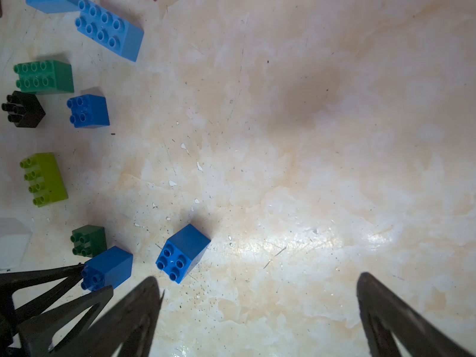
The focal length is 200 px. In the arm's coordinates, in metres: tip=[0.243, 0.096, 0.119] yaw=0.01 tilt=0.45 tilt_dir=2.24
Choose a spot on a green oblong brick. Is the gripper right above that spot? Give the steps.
Green oblong brick: at (44, 77)
Spot straight below the gripper: (289, 214)
Gap right in the image ~ -0.283 m
Gap up in the image ~ 0.136 m
Image right, in the arm's axes = (cos(yaw), sin(yaw)) = (cos(0.01), sin(0.01)) = (1.000, 0.010)
Image up, in the arm's axes = (-sin(yaw), cos(yaw)) = (-0.010, 1.000)
Move = gap right * image right + gap up * image up = -0.283 * (1.000, 0.010) + 0.136 * (-0.010, 1.000) = (-0.284, 0.133) m
New position = tip + move = (0.243, 0.096) + (-0.284, 0.133) = (-0.041, 0.229) m
Distance to move = sqrt((-0.284)**2 + 0.133**2) = 0.314 m
Lined up (within 0.02 m)? 0.314 >= 0.02, so no
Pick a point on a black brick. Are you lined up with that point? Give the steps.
Black brick: at (24, 109)
Spot straight below the gripper: (289, 214)
Gap right in the image ~ -0.335 m
Gap up in the image ~ 0.105 m
Image right, in the arm's axes = (cos(yaw), sin(yaw)) = (cos(0.01), sin(0.01)) = (1.000, 0.010)
Image up, in the arm's axes = (-sin(yaw), cos(yaw)) = (-0.010, 1.000)
Move = gap right * image right + gap up * image up = -0.335 * (1.000, 0.010) + 0.105 * (-0.010, 1.000) = (-0.336, 0.102) m
New position = tip + move = (0.243, 0.096) + (-0.336, 0.102) = (-0.093, 0.198) m
Distance to move = sqrt((-0.336)**2 + 0.102**2) = 0.351 m
Lined up (within 0.02 m)? 0.351 >= 0.02, so no
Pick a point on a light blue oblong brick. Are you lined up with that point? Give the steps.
Light blue oblong brick: at (109, 29)
Spot straight below the gripper: (289, 214)
Gap right in the image ~ -0.183 m
Gap up in the image ~ 0.173 m
Image right, in the arm's axes = (cos(yaw), sin(yaw)) = (cos(0.01), sin(0.01)) = (1.000, 0.010)
Image up, in the arm's axes = (-sin(yaw), cos(yaw)) = (-0.010, 1.000)
Move = gap right * image right + gap up * image up = -0.183 * (1.000, 0.010) + 0.173 * (-0.010, 1.000) = (-0.185, 0.171) m
New position = tip + move = (0.243, 0.096) + (-0.185, 0.171) = (0.058, 0.267) m
Distance to move = sqrt((-0.185)**2 + 0.171**2) = 0.252 m
Lined up (within 0.02 m)? 0.252 >= 0.02, so no
